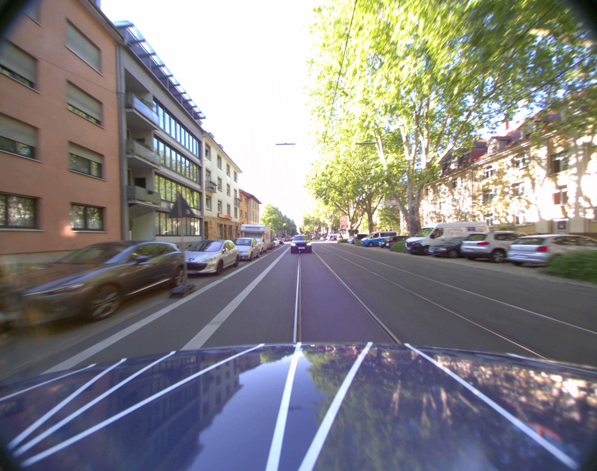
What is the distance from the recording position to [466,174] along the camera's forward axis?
2795cm

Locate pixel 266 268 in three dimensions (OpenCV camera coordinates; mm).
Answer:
(-1752, 1653, 11129)

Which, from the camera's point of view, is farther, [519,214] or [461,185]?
[461,185]

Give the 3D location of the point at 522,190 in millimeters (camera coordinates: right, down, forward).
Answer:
(22891, -4803, 21528)

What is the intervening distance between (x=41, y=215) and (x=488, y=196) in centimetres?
3790

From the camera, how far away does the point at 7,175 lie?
7.72 m

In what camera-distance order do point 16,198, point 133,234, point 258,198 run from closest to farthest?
1. point 16,198
2. point 133,234
3. point 258,198

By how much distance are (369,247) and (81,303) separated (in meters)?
28.1

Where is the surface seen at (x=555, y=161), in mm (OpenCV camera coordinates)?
(22660, -6799, 18586)

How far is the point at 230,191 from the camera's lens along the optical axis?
32.9 meters

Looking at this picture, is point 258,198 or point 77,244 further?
point 258,198

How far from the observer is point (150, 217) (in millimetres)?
15081

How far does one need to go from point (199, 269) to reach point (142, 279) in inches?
118

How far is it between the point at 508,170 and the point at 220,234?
114ft

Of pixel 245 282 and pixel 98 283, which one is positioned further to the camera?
pixel 245 282

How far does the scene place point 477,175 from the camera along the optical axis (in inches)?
1050

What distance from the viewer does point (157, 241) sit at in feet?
52.2

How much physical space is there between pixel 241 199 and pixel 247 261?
86.3ft

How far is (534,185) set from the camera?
2024 centimetres

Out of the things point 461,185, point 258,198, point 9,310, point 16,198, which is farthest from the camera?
point 258,198

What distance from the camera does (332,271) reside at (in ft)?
32.4

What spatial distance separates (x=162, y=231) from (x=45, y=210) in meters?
8.10

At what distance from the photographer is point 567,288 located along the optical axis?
21.3 feet
